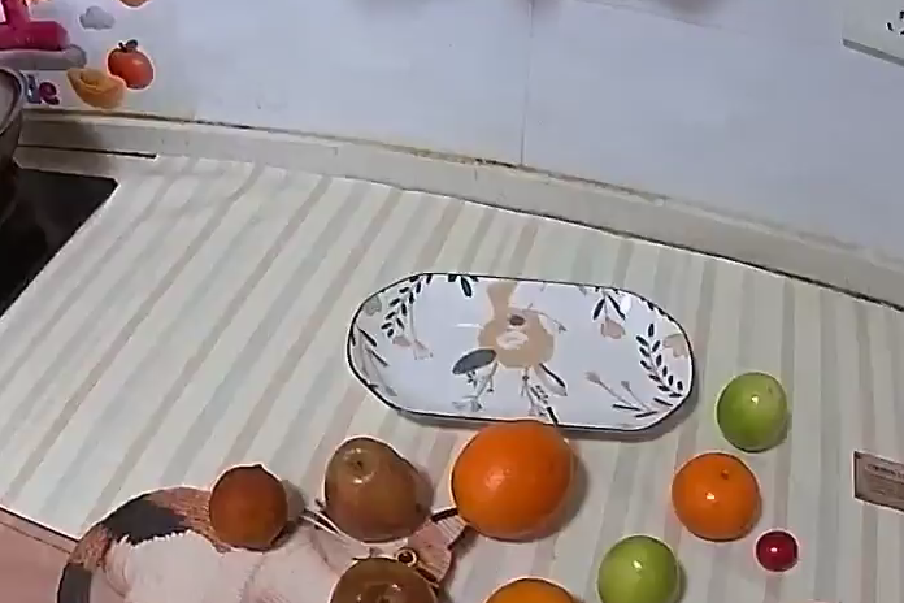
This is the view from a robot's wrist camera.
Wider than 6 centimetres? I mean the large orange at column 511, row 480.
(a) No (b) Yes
b
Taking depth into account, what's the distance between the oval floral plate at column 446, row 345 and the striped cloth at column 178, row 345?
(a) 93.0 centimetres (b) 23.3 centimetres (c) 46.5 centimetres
b
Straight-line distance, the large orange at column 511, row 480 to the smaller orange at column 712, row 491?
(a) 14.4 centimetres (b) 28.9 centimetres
a
